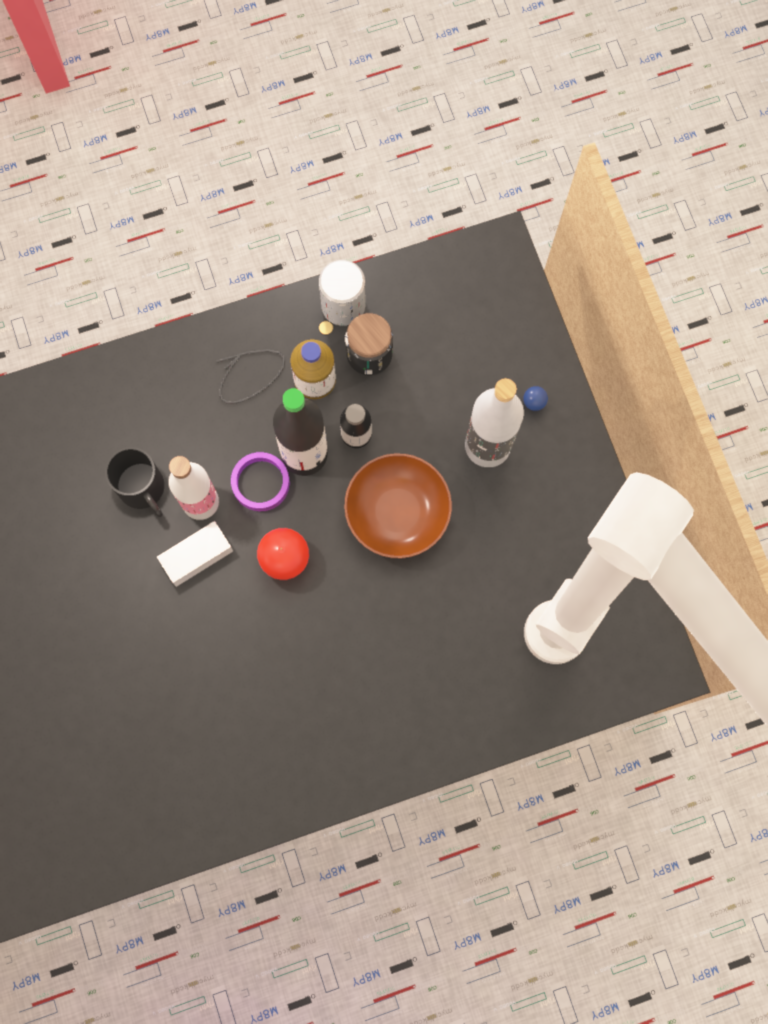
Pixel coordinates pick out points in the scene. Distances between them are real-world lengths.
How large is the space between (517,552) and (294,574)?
36.3 centimetres

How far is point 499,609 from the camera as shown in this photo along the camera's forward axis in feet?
6.885

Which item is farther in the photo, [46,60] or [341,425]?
[46,60]

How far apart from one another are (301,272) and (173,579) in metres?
1.292

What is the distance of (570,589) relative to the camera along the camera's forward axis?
1.689m

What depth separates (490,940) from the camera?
282.6cm

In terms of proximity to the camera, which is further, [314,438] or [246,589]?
[246,589]

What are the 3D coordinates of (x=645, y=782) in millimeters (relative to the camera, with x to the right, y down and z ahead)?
(579, 599, 2901)

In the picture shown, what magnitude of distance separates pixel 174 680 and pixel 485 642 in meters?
0.497

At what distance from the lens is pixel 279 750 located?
204.8 cm

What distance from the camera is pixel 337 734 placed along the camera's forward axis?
6.739 ft

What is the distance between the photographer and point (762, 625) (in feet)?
6.637

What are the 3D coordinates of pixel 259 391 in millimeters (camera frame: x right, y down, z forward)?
(-206, -200, 2170)

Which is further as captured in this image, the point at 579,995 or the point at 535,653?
the point at 579,995

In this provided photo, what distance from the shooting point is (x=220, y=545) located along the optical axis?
2.080 m

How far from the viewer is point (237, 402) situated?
216.7 cm

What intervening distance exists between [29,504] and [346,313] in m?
0.603
